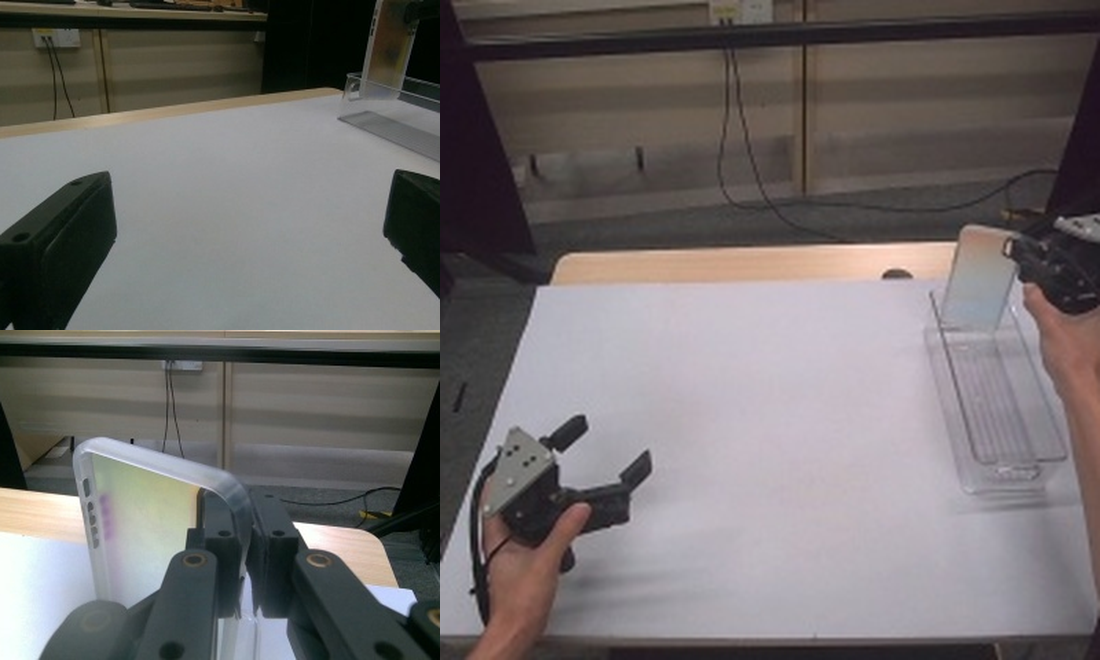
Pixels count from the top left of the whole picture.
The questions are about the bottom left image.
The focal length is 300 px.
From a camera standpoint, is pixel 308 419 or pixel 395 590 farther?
pixel 308 419

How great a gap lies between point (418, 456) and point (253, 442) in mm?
676

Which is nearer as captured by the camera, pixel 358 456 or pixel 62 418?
pixel 62 418

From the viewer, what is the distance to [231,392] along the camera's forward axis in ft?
4.316

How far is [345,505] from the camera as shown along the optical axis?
5.067 feet

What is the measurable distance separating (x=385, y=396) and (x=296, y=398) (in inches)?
14.31

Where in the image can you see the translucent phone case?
[149, 530]

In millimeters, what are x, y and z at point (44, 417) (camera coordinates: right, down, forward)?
(-871, -386, 1455)

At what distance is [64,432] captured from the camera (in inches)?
58.95

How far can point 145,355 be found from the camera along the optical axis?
87.3 cm

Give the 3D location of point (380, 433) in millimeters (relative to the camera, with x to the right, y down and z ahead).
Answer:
(719, -275, 1354)

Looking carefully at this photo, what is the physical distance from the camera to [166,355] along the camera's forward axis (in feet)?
2.849

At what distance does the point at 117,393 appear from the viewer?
1348mm

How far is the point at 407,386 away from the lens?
48.28 inches

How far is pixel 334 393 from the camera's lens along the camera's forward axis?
1271 millimetres

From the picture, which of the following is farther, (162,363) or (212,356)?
(162,363)

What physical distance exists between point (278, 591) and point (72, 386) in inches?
60.71

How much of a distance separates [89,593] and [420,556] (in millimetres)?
1371
